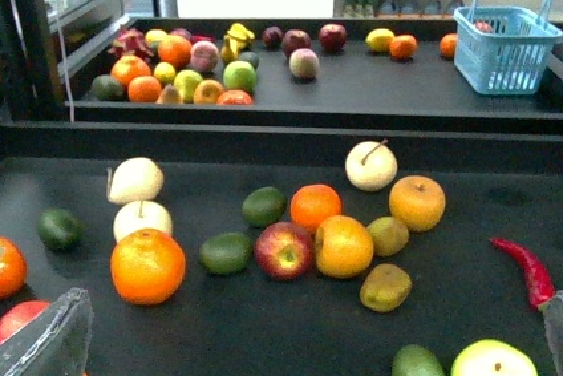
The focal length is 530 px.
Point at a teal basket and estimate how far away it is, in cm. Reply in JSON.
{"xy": [502, 61], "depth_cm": 150.3}
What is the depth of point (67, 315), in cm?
9.0
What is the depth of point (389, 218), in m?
0.809
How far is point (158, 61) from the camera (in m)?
1.710
